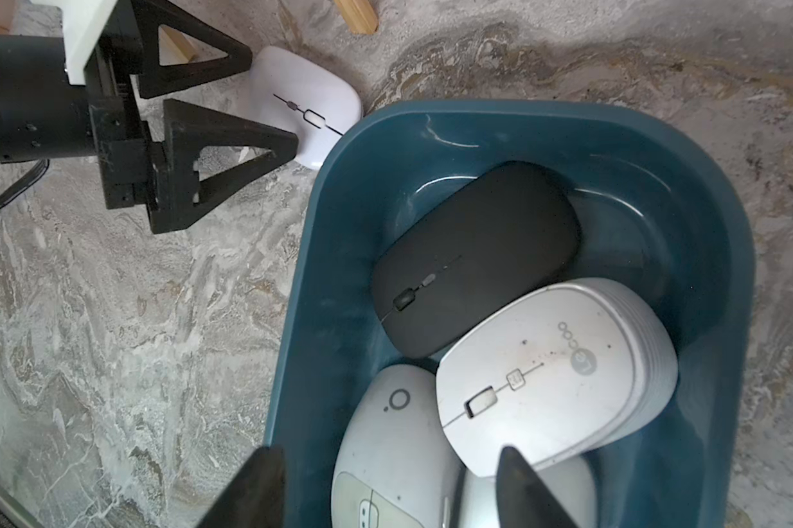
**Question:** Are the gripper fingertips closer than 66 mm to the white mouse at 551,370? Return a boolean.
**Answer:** False

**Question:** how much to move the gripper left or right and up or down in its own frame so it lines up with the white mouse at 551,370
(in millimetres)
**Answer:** Right 64 mm, down 39 mm.

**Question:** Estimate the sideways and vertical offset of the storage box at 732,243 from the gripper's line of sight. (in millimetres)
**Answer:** Right 103 mm, up 25 mm.

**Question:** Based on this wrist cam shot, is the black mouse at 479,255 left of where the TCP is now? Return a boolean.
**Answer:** False

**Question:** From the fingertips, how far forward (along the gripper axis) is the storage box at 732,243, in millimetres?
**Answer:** 52 mm.

